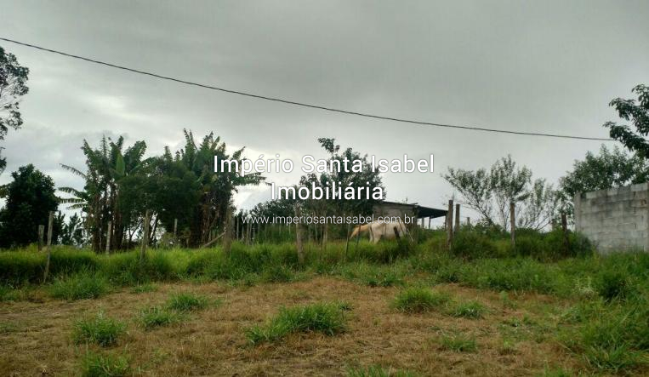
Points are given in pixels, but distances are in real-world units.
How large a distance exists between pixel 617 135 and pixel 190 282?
1175 cm

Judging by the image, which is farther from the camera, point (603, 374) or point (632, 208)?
point (632, 208)

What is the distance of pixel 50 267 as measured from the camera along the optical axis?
1011 centimetres

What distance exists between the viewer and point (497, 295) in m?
7.79

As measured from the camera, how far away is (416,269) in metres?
10.2

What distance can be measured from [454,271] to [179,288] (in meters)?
5.40

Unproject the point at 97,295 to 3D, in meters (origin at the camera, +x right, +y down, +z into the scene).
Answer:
(-4.15, 1.96, 8.55)

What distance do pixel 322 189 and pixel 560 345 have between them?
13739mm

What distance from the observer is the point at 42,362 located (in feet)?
15.4

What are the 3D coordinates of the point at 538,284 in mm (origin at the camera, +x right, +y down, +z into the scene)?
(3651, 1637, 7984)

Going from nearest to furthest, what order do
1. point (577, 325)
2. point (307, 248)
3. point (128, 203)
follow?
point (577, 325) < point (307, 248) < point (128, 203)

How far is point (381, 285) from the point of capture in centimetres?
872

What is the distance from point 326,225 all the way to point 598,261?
239 inches

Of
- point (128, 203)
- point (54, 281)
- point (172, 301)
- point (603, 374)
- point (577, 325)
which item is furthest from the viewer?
point (128, 203)

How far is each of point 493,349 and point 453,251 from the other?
22.6 ft

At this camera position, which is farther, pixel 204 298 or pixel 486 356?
pixel 204 298

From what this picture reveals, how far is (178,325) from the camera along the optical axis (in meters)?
5.92

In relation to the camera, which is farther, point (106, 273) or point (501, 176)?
point (501, 176)

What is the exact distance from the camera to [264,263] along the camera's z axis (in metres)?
10.4

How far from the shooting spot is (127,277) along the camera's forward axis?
977 cm

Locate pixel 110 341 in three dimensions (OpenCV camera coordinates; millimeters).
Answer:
(-2369, 1692, 5180)

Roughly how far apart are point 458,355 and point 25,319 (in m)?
6.05

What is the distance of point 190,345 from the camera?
199 inches
